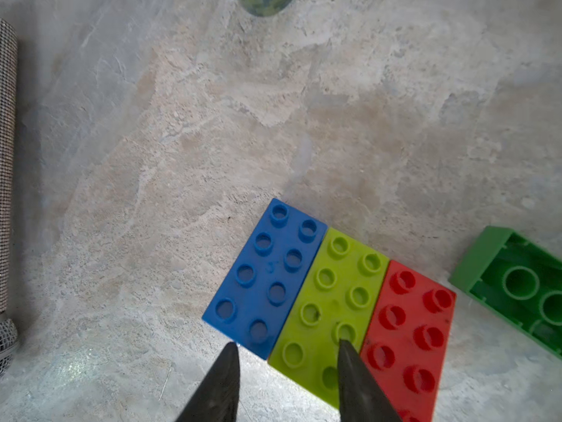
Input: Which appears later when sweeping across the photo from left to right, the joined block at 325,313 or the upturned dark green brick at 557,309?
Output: the upturned dark green brick
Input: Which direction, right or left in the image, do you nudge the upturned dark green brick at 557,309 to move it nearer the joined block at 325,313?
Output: left
